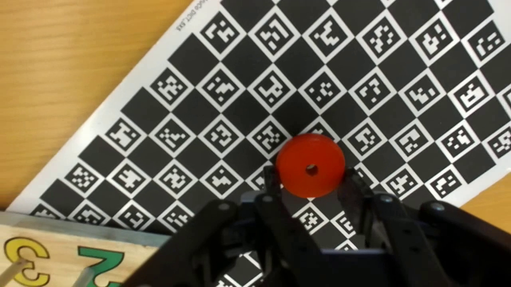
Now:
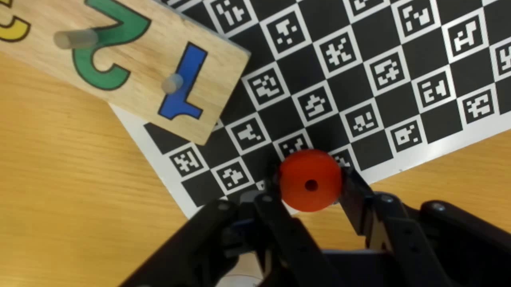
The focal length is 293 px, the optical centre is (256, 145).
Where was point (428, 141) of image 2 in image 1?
hidden
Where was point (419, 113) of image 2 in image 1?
[348, 238]
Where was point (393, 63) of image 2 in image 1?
[311, 214]
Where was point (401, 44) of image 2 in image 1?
[310, 201]
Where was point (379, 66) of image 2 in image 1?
[301, 219]
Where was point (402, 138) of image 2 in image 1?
hidden
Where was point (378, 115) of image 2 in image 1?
hidden
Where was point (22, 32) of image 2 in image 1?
[45, 281]
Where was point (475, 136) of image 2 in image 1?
hidden
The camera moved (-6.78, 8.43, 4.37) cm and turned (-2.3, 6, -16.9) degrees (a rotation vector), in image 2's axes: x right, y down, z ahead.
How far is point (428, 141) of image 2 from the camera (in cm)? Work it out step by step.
Match in image 1: hidden, so can't triangulate
Depth by eye ≈ 16.7 cm
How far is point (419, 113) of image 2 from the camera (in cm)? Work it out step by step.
Match in image 1: (348, 238)
Lens distortion: small
Corrected for the turn = (348, 238) rotated by (2.3, -6, 16.9) degrees = (287, 241)
Shift in x = 287 - 419 = -132 px
Pixels from centre = 287 - 256 = 31 px
Depth = (focal length × move right - pixels from centre × move ahead) / shift = (293 × (-6.78) - 31 × 4.37) / (-132) = (-1986.54 - 135.47) / (-132) = -2122.01 / (-132) = 16.1 cm
